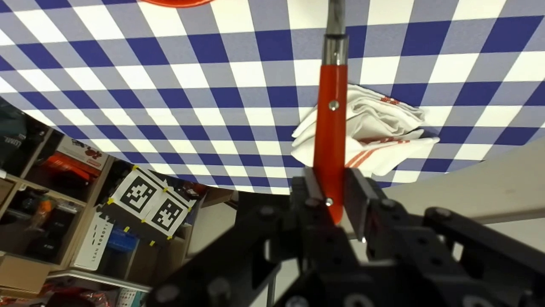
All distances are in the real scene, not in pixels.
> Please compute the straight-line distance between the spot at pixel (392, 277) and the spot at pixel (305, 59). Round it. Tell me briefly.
It's about 13 inches.
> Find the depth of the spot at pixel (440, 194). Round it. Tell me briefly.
Approximately 61 inches.
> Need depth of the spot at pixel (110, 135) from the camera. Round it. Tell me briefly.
Somewhere near 23 inches.
